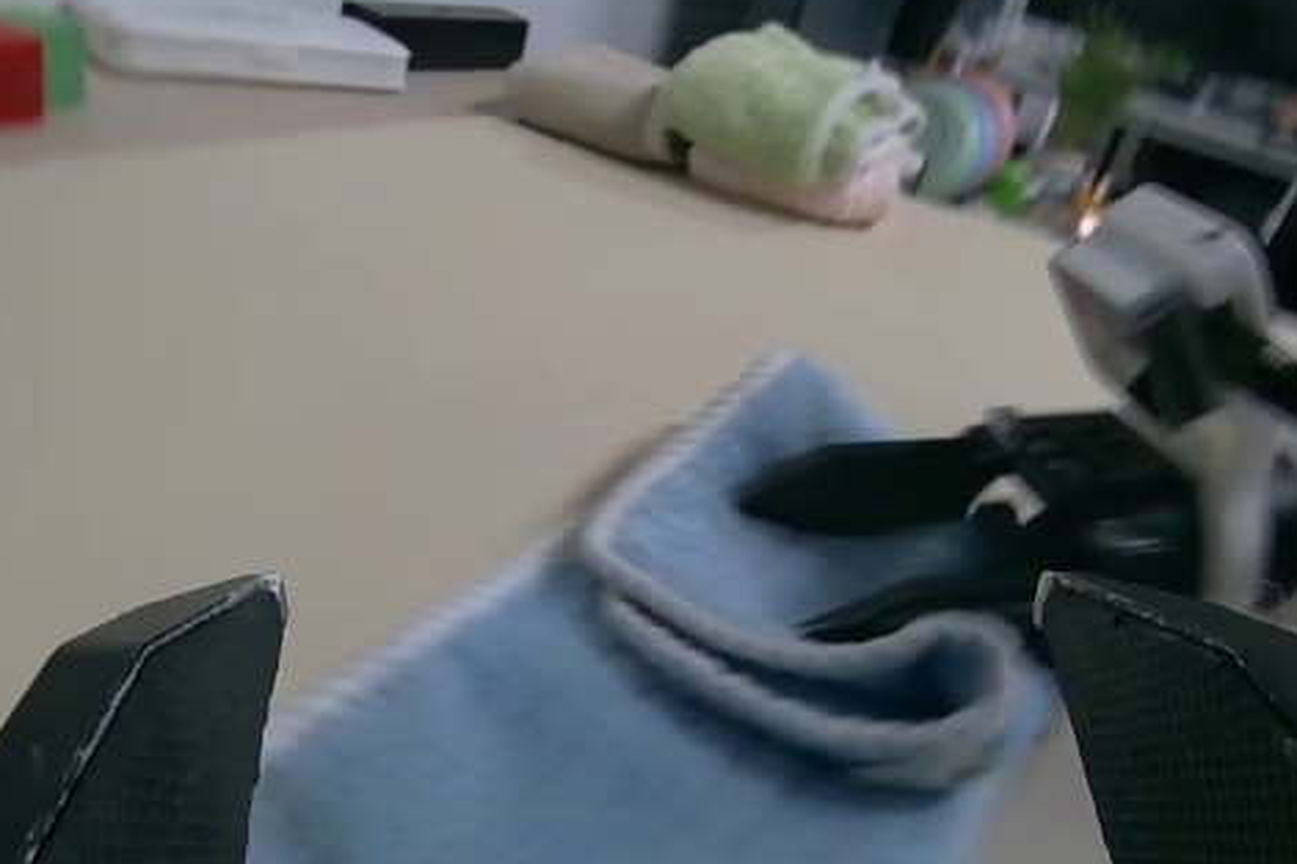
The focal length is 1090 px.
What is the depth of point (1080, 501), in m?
0.259
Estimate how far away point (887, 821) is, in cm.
21.9
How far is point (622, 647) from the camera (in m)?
0.244
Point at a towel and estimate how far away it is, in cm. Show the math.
Location: (787, 111)
Opposite edges: (680, 65), (893, 148)
Size in the image = sqrt((893 - 680)^2 + (148 - 65)^2) = 229 px
True size ≈ 14.0 cm
Distance = focal length * true size / size in the image = 1090 * 14.0 / 229 = 66.6 cm
